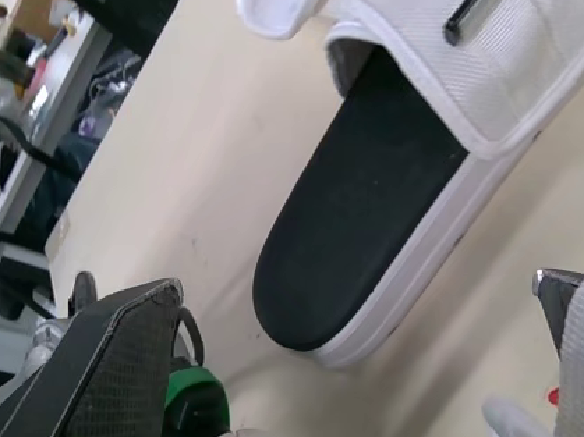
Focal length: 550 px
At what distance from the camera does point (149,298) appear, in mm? 90 millimeters
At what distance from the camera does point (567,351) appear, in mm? 85 millimeters
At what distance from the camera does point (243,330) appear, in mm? 290 millimeters
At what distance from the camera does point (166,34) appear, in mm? 668 millimeters
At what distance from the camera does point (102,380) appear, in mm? 69 millimeters
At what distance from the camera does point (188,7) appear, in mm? 641 millimeters
